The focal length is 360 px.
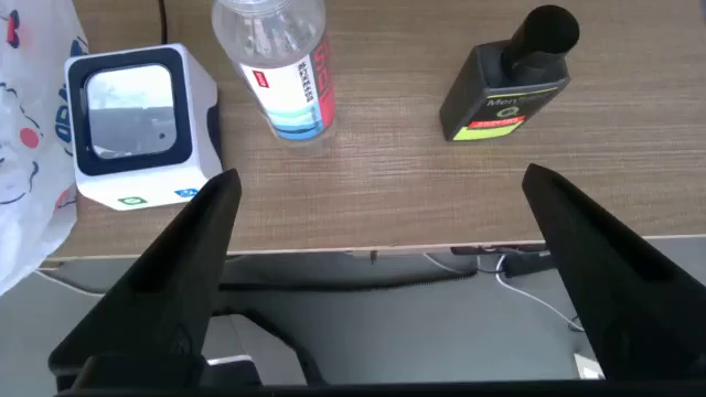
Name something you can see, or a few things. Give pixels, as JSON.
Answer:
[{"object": "black bottle", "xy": [507, 77]}, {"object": "scanner", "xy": [132, 127]}, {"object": "water bottle", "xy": [281, 66]}]

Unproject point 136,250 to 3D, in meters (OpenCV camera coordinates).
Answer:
(-0.207, 0.052, 0.344)

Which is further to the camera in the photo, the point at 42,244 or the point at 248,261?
the point at 248,261

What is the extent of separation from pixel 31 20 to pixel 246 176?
204 mm

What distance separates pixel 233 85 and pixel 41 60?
152 millimetres

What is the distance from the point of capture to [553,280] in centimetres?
88.8

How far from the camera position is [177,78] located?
0.935 feet

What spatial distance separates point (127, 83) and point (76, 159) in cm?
7.2

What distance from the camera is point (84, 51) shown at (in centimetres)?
33.5

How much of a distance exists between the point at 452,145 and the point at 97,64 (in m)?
0.316

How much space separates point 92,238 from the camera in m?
0.342

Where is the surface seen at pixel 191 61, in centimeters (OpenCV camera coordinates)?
(-13.2, -11.2, 29.5)

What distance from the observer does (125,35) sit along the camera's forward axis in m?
0.375

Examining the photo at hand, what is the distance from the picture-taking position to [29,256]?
0.969 ft

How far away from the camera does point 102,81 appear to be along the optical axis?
28.6 centimetres

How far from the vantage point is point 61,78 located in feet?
0.985
